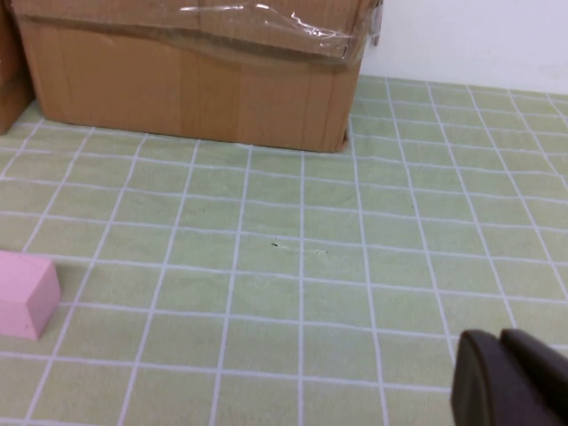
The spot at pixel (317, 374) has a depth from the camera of 31.6 cm.
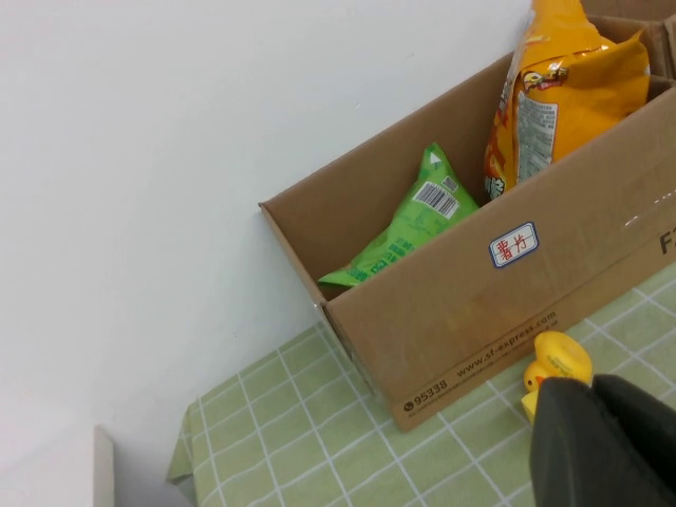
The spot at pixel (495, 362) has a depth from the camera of 53.4 cm.
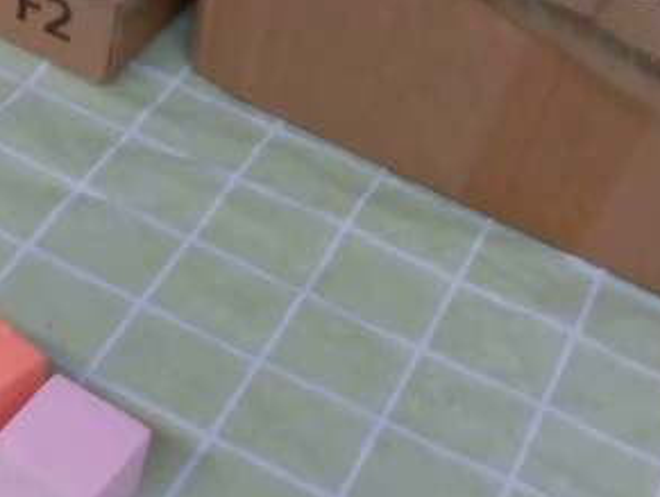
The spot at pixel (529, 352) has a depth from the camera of 50.9 cm.
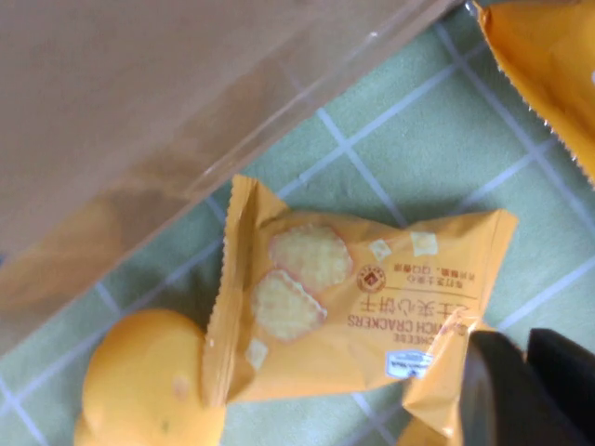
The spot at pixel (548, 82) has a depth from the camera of 19.0 cm.
